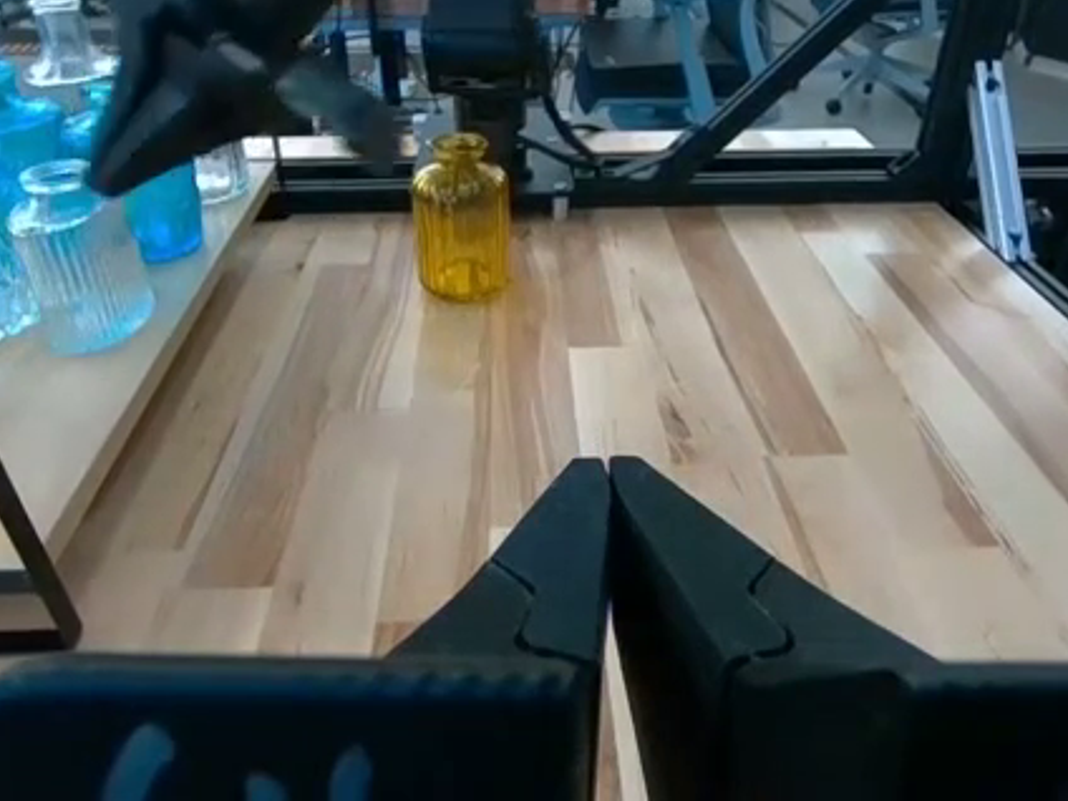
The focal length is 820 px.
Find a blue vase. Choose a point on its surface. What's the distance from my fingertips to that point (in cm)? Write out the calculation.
Where the fingertips would meet: at (615, 497), depth ~ 11.0 cm
Blue vase: at (66, 222), depth ~ 37.5 cm
Ahead = object depth - fingertip depth = 37.5 - 11.0 = 26.5 cm
Right of the fingertips ~ -22.9 cm
Down from the fingertips ~ -8.0 cm
Total distance = sqrt(ahead**2 + right**2 + down**2) = sqrt(26.5**2 + (-22.9)**2 + (-8.0)**2) = 35.9 cm
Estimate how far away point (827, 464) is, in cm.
39.7
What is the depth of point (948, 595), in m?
0.330
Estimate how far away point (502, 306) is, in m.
0.527
